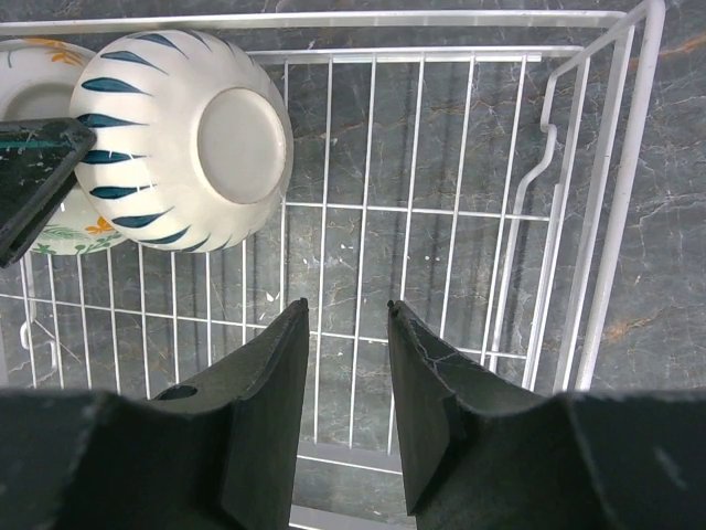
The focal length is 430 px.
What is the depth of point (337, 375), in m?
0.34
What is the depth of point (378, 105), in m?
0.29
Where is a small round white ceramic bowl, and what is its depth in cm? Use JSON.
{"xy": [188, 168], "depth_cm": 18.4}
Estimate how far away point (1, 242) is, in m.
0.16
